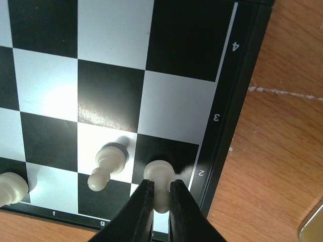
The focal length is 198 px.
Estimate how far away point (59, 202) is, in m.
0.122
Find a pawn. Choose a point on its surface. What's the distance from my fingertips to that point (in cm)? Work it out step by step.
Where the fingertips would meet: at (164, 187), depth ≈ 9.6 cm
Pawn: at (159, 170), depth ≈ 9.7 cm
Forward = object depth − fingertip depth = 9.7 − 9.6 = 0.1 cm
Right of the fingertips ≈ -0.2 cm
Down from the fingertips ≈ -0.8 cm
Distance = √(forward² + right² + down²) = √(0.1² + (-0.2)² + (-0.8)²) = 0.8 cm
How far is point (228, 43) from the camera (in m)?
0.081
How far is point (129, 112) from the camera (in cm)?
9.6
